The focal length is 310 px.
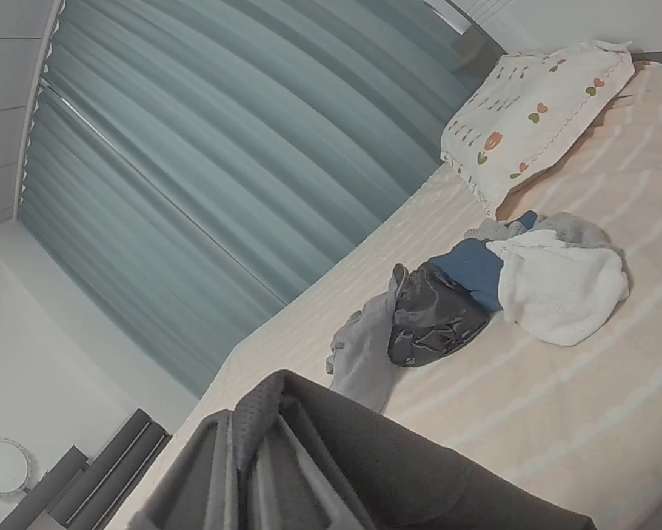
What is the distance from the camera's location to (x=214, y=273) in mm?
2008

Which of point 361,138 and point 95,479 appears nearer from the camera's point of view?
point 361,138

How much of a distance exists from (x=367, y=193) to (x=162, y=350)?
2271 millimetres

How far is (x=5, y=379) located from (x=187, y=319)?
1.851 meters

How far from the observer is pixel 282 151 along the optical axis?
1.573 metres

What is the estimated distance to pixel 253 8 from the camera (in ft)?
4.055

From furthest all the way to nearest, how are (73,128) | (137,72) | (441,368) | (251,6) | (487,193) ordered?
(73,128), (137,72), (251,6), (487,193), (441,368)

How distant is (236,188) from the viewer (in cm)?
170.6

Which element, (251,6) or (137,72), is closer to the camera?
(251,6)

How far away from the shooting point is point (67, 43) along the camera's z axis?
1.332 metres

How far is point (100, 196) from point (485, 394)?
8.216ft

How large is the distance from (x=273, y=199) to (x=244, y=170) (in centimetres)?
23.1

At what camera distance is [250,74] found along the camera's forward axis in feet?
4.587

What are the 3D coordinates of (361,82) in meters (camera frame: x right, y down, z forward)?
(0.182, -0.840, 1.372)

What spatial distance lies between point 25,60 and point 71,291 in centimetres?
212.8

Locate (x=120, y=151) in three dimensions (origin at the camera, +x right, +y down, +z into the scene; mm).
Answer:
(-1352, -764, 1679)

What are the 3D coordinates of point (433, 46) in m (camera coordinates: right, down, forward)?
(0.516, -0.951, 1.260)

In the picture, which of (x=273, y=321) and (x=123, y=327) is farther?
(x=123, y=327)

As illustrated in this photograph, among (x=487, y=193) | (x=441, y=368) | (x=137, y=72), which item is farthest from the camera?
(x=137, y=72)

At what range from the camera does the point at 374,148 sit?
1506 mm

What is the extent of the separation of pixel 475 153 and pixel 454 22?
0.902 meters

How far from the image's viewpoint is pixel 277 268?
191.2 centimetres

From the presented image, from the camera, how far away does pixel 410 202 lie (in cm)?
121.9
